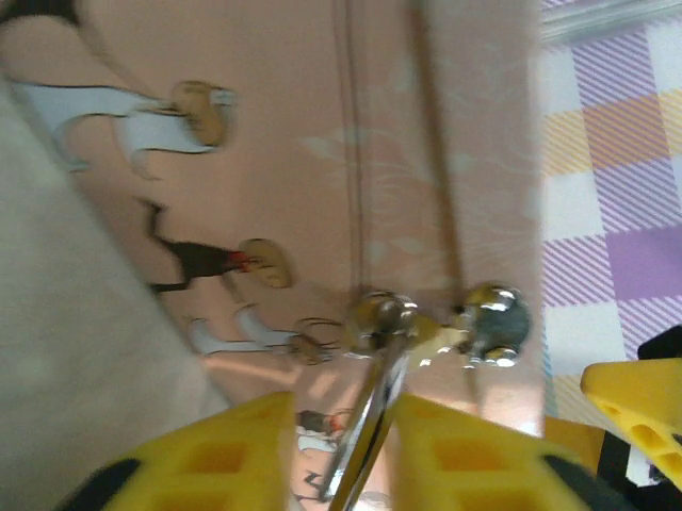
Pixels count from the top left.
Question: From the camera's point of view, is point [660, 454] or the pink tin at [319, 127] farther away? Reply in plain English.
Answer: Probably point [660, 454].

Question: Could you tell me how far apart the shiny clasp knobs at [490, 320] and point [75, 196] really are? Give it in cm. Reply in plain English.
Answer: They're about 8.4 cm apart.

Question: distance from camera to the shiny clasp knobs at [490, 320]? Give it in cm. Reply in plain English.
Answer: Close to 8.0 cm.

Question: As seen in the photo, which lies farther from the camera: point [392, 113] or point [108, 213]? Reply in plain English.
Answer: Point [108, 213] is farther.

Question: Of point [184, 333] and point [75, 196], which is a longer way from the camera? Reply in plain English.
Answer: Farther: point [184, 333]

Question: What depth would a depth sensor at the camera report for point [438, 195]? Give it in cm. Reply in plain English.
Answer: Maybe 6.8 cm.

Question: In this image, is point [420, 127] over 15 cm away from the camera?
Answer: no

